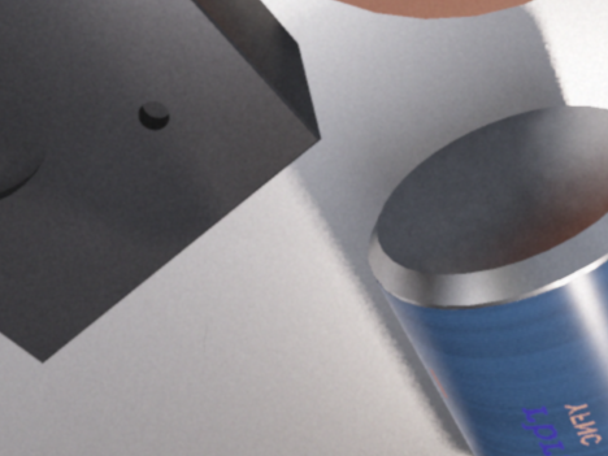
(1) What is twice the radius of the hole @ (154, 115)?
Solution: 0.005 meters
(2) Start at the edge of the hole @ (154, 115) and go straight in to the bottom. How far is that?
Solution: 0.006 meters
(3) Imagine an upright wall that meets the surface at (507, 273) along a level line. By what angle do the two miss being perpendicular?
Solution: 48°
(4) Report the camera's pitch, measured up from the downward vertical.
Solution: 28°
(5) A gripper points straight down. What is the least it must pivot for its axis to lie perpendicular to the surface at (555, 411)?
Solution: 19°
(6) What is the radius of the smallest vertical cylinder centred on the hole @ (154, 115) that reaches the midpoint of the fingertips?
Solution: 0.049 meters
